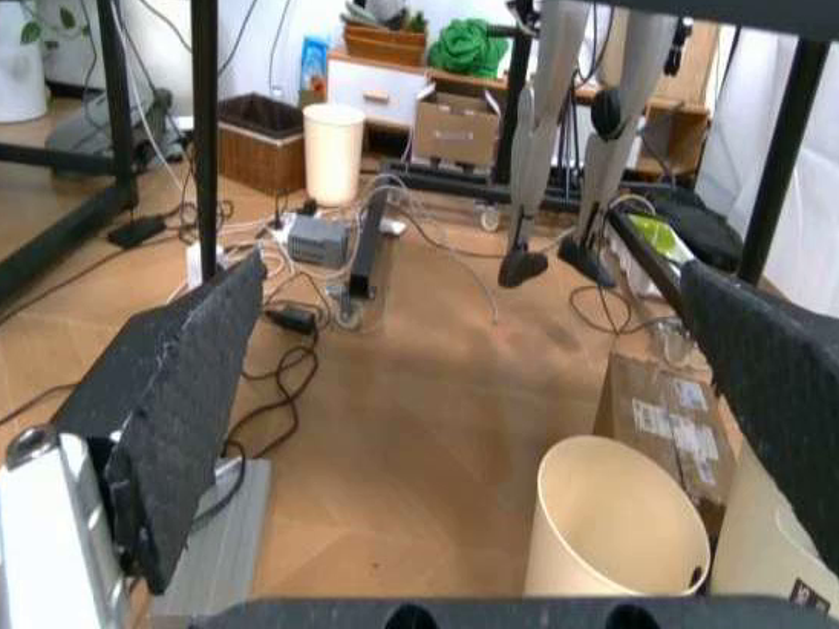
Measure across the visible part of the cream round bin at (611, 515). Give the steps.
Actual size ≈ 23.0 cm
Endpoints: (535, 515), (698, 515)
Apparent size = 698 - 535 = 163 px
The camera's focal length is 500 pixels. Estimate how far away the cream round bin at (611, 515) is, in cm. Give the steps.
Depth = focal length × actual size / apparent size = 500 × 23.0 / 163 = 70.6 cm
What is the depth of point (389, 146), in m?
2.551
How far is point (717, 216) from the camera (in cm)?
219.4
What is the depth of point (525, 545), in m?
0.924
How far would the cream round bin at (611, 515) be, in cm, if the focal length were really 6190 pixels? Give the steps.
Depth = focal length × actual size / apparent size = 6190 × 23.0 / 163 = 873.4 cm
